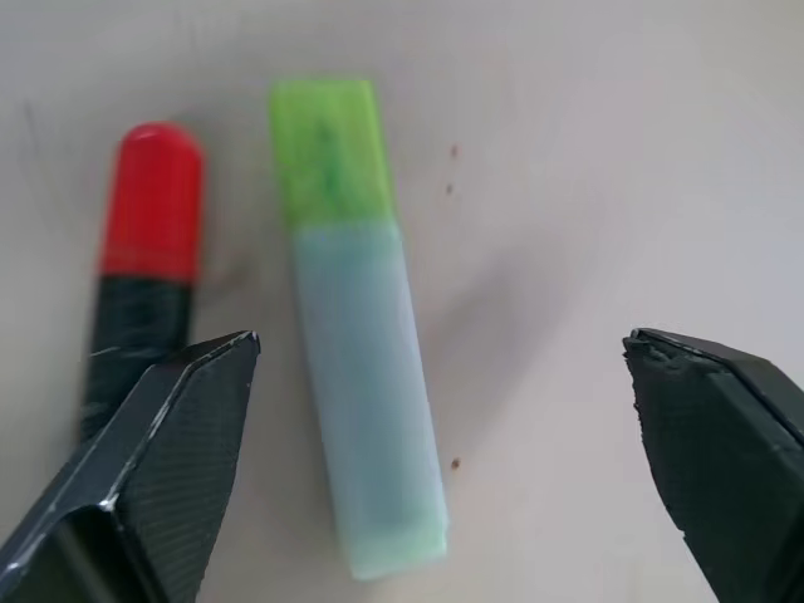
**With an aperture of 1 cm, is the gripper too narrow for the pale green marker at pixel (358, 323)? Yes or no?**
Yes.

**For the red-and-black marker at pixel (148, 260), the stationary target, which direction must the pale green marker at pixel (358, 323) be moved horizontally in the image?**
Left.

